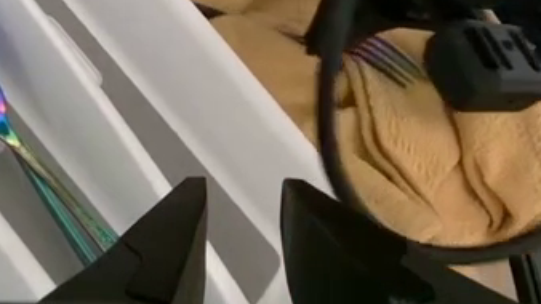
(1) How much distance separates the camera from the point at (90, 226), in cm?
Solution: 19.4
(2) Tell me by how much the point at (456, 124) is farther from the camera than the point at (232, 34). Report lengths in cm.
Solution: 8.0
(3) The point at (232, 34) is how far from the point at (34, 117), in cm?
Solution: 12.6
(4) quick check: the point at (468, 68) or the point at (436, 164) closer to cam?
Solution: point at (468, 68)
(5) Looking at this photo, what's the depth of the point at (34, 117), in cm?
Solution: 19.8
(6) If I'm looking through this camera, how far away is the point at (64, 173), in cm?
Solution: 19.9
